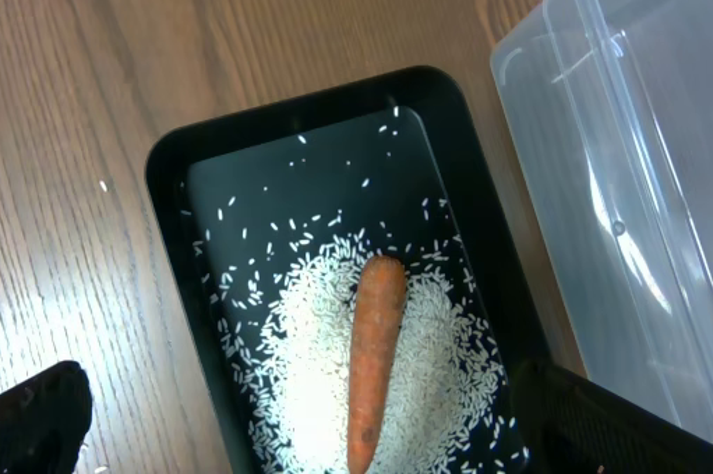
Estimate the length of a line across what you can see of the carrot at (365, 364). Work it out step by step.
True size: about 2.3 cm
Edge pixels: (351, 362), (391, 368)
Apparent size = sqrt((391 - 351)^2 + (368 - 362)^2) = 40 px
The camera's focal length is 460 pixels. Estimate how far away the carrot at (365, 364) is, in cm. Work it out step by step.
Depth = focal length * true size / apparent size = 460 * 2.3 / 40 = 26.4 cm
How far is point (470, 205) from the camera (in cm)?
28.3
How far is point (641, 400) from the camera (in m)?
0.256
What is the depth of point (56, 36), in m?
0.276
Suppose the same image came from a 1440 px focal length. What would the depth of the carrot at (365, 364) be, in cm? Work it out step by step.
Depth = focal length * true size / apparent size = 1440 * 2.3 / 40 = 82.8 cm
